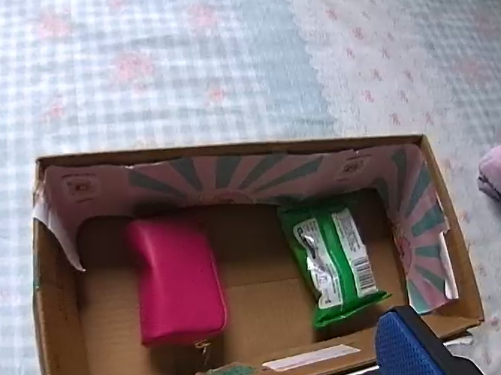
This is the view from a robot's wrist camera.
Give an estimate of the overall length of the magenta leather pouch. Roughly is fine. Best guess, 10 centimeters.
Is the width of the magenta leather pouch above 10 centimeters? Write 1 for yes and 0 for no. 0
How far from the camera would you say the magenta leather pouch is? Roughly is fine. Estimated at 33 centimeters.
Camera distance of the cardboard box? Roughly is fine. 34 centimeters or so.
